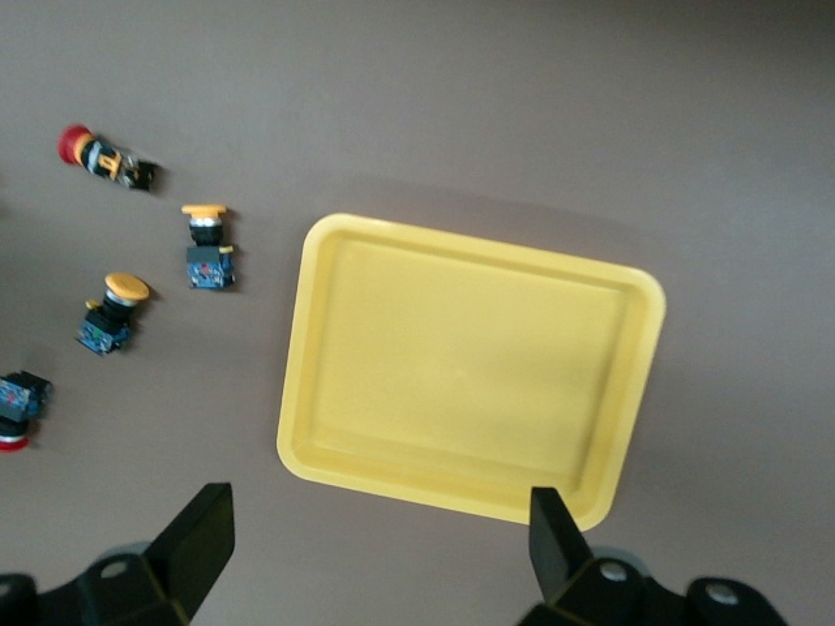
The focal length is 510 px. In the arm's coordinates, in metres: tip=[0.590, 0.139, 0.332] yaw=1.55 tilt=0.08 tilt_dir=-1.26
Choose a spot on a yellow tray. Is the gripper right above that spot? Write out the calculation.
Yellow tray: at (467, 371)
Spot straight below the gripper: (432, 327)
Offset right in the image ≈ 0.035 m
Offset up in the image ≈ -0.044 m
Image right, in the arm's axes = (cos(yaw), sin(yaw)) = (cos(1.55), sin(1.55)) = (0.021, 1.000)
Image up, in the arm's axes = (-sin(yaw), cos(yaw)) = (-1.000, 0.021)
Move = offset right × image right + offset up × image up = 0.035 × (0.021, 1.000) + (-0.044) × (-1.000, 0.021) = (0.045, 0.034) m
New position = tip + move = (0.590, 0.139) + (0.045, 0.034) = (0.635, 0.173) m
Length of the move = √(0.045² + 0.034²) = 0.056 m
Lined up (within 0.02 m)? 0.056 ≥ 0.02, so no
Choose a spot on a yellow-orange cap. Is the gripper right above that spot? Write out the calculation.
Yellow-orange cap: at (125, 286)
Spot straight below the gripper: (432, 327)
Offset right in the image ≈ -0.297 m
Offset up in the image ≈ 0.043 m
Image right, in the arm's axes = (cos(yaw), sin(yaw)) = (cos(1.55), sin(1.55)) = (0.021, 1.000)
Image up, in the arm's axes = (-sin(yaw), cos(yaw)) = (-1.000, 0.021)
Move = offset right × image right + offset up × image up = -0.297 × (0.021, 1.000) + 0.043 × (-1.000, 0.021) = (-0.049, -0.296) m
New position = tip + move = (0.590, 0.139) + (-0.049, -0.296) = (0.541, -0.157) m
Length of the move = √((-0.049)² + (-0.296)²) = 0.300 m
Lined up (within 0.02 m)? 0.300 ≥ 0.02, so no
